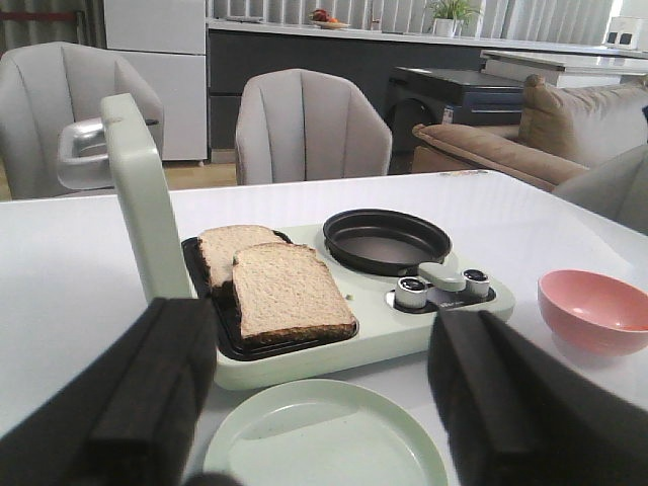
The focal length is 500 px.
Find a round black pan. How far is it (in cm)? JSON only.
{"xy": [379, 242], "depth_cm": 66.7}
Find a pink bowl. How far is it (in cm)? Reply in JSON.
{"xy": [594, 311], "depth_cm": 60.6}
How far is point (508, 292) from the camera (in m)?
0.567
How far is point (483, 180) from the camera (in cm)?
115.5
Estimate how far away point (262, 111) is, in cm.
142.2
